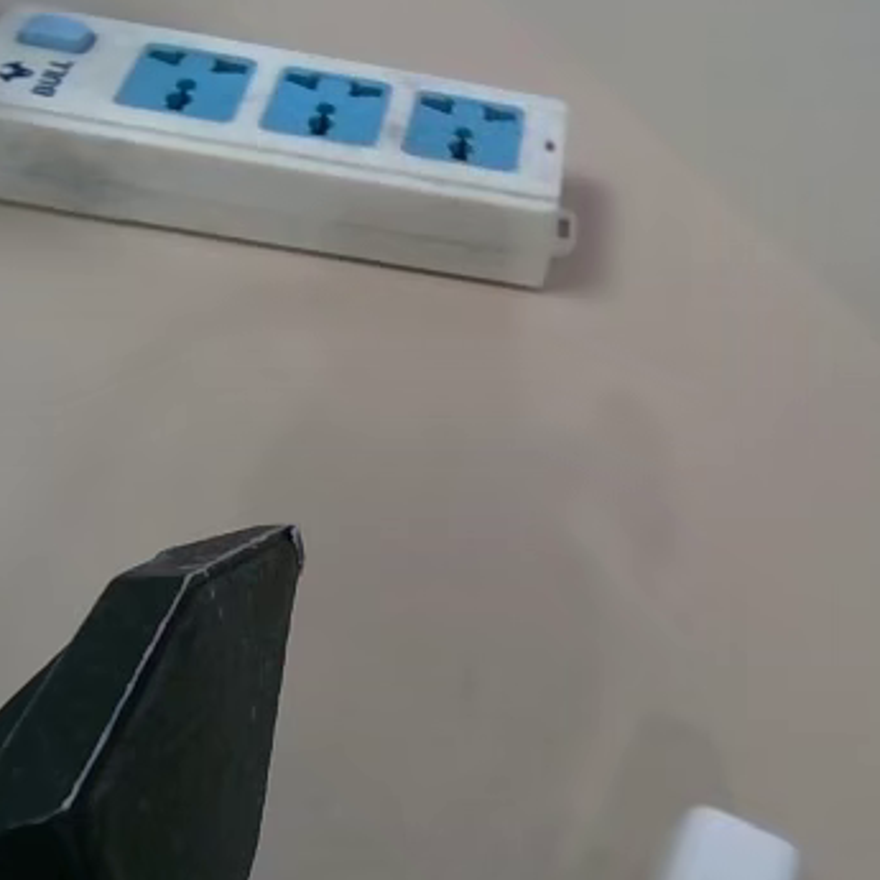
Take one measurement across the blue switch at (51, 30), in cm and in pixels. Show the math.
Real span ≈ 2.2 cm
Endpoints: (23, 25), (96, 40)
Span in the image = sqrt((96 - 23)^2 + (40 - 25)^2) = 75 px
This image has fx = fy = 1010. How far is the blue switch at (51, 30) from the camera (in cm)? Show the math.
Depth = focal length * real span / span in the image = 1010 * 2.2 / 75 = 29.6 cm
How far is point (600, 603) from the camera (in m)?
0.251
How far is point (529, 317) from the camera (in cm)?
31.1
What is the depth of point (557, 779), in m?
0.218
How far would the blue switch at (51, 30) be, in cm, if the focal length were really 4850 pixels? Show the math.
Depth = focal length * real span / span in the image = 4850 * 2.2 / 75 = 142.3 cm
